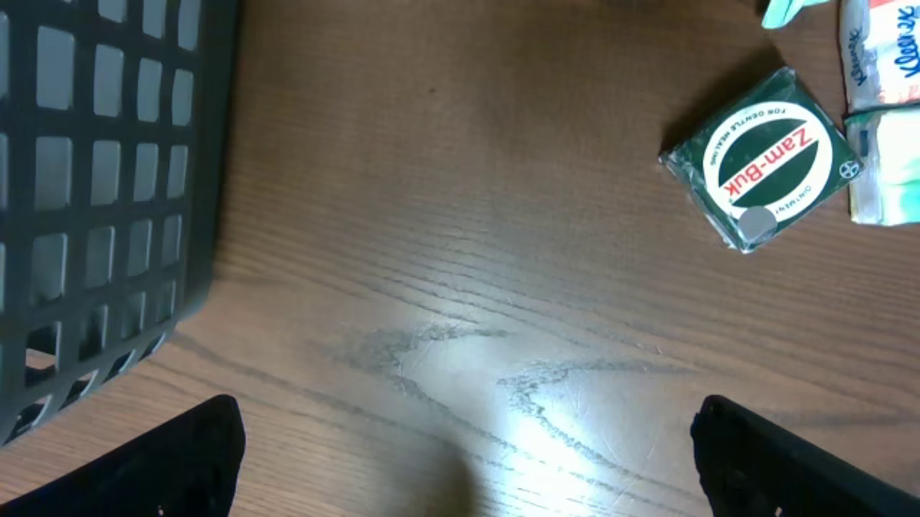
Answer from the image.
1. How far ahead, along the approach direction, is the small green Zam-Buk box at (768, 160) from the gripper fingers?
14.3 cm
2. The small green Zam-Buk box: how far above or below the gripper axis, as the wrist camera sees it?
1.9 cm up
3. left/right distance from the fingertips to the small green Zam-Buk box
14.2 cm to the right
